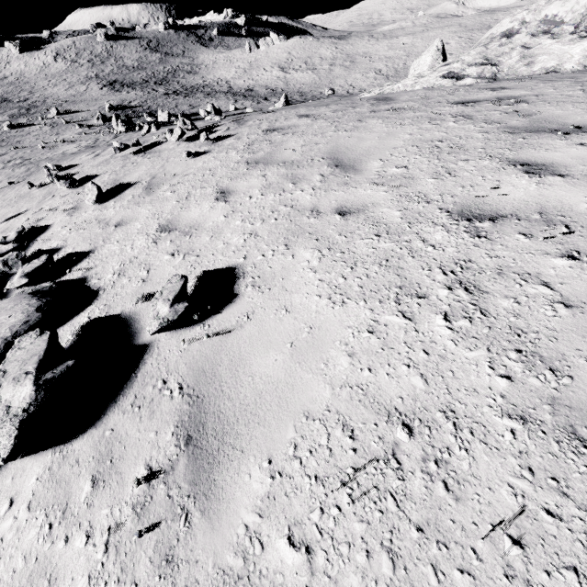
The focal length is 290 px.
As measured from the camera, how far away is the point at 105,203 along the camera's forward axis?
21.0 ft

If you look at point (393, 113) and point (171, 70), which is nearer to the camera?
point (393, 113)

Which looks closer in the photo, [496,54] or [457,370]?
[457,370]

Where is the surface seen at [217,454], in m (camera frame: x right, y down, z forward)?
(-0.52, 1.09, 2.00)

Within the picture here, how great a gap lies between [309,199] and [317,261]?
1348mm

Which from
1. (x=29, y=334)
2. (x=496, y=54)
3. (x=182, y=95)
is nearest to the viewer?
(x=29, y=334)

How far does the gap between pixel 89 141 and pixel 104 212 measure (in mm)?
19742

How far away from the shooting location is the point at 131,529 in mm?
1825

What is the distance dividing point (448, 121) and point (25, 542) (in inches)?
270

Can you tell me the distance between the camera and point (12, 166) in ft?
53.6

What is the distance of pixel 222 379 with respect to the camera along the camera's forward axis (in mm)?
2404

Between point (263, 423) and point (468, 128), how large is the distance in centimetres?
500

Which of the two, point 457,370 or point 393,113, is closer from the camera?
point 457,370

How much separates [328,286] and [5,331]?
377cm

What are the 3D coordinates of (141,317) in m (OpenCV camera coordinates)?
(-1.69, 0.27, 3.27)

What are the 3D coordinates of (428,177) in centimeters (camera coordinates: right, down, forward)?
(167, -143, 363)

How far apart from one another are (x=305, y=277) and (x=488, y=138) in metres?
3.36

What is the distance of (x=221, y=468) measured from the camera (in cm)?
193

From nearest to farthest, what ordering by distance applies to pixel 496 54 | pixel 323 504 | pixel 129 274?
pixel 323 504 → pixel 129 274 → pixel 496 54

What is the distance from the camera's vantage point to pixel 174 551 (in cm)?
169

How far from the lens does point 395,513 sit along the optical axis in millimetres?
1529

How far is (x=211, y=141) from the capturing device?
7888 mm

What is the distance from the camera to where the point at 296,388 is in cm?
218
